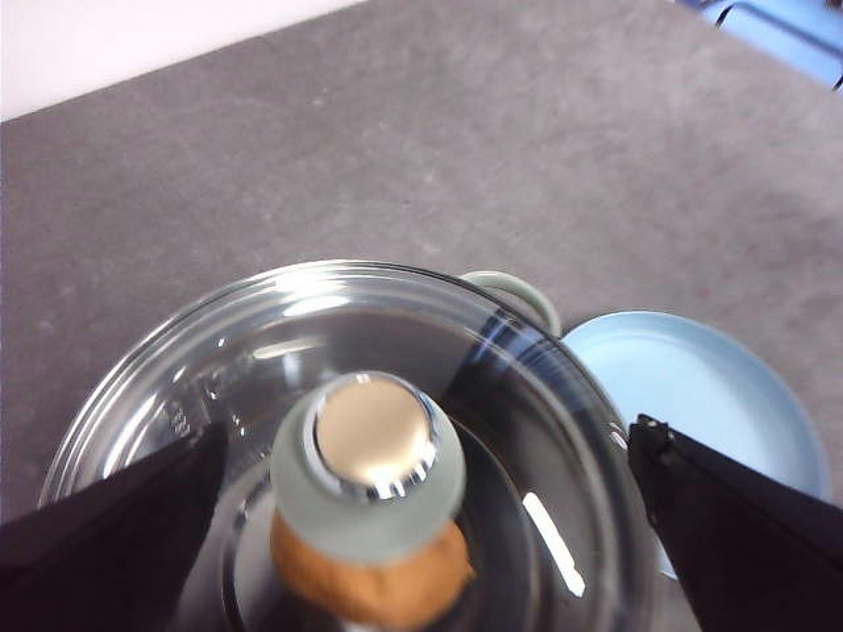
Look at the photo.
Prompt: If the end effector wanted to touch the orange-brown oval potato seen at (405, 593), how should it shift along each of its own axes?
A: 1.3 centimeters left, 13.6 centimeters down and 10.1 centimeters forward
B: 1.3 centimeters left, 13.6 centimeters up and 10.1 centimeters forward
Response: A: 1.3 centimeters left, 13.6 centimeters down and 10.1 centimeters forward

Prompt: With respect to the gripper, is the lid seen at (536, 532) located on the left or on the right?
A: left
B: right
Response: B: right

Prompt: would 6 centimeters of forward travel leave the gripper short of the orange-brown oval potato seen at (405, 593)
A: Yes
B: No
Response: A: Yes

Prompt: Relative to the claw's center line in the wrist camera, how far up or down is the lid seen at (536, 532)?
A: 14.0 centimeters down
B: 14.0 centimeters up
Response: A: 14.0 centimeters down

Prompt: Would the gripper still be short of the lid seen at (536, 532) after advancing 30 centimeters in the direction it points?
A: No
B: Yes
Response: A: No

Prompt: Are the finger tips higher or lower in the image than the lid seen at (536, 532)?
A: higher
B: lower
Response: A: higher

